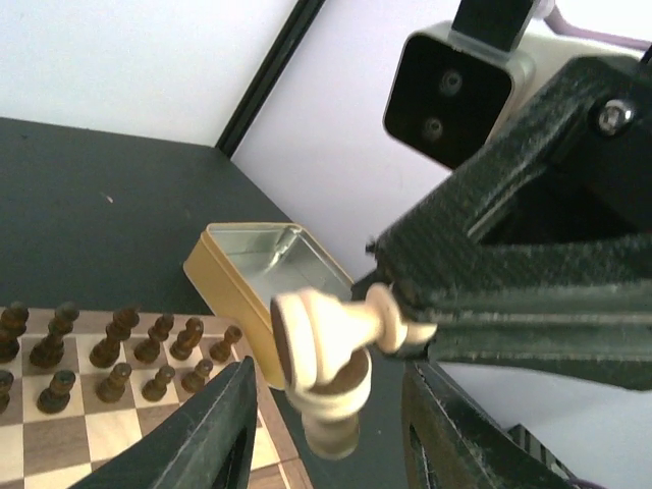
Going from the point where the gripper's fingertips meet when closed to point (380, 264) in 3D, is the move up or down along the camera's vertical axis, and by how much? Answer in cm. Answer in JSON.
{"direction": "up", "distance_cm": 3.0}

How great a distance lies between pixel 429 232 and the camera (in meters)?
0.068

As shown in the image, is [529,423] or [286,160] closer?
[529,423]

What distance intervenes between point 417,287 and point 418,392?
31 millimetres

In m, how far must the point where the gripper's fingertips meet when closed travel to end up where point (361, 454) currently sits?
0.335

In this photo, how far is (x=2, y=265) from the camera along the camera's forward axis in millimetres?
311

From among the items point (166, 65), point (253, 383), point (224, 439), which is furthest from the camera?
point (166, 65)

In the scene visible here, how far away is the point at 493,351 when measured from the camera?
0.241ft

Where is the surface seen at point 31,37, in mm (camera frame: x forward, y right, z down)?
(448, -336, -237)

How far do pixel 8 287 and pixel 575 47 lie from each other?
37.8 cm

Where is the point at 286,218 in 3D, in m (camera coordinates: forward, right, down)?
(0.713, -0.073, -0.051)

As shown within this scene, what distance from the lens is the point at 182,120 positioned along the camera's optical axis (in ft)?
2.293

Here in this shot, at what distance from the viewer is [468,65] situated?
0.438 feet

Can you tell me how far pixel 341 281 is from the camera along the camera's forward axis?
54.1 centimetres

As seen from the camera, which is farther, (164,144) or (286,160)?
(286,160)

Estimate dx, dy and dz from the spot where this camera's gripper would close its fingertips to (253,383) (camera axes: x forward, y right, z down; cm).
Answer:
(0.0, -1.8, 0.0)

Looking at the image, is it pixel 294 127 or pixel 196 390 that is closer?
pixel 196 390

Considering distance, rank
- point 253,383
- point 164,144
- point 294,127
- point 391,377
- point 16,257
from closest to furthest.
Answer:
point 253,383
point 16,257
point 391,377
point 164,144
point 294,127

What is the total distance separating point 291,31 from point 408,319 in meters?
0.757

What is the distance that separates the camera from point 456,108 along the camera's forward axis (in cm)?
14.3

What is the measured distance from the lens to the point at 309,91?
0.726 m

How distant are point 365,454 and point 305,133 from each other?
0.548 metres

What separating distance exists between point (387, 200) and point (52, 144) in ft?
1.575

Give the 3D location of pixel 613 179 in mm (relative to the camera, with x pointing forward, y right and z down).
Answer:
(88, 63, -15)

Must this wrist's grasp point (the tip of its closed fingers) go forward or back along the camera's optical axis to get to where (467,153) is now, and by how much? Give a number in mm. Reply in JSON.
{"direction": "forward", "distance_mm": 53}

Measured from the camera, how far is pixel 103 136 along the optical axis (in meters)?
0.551
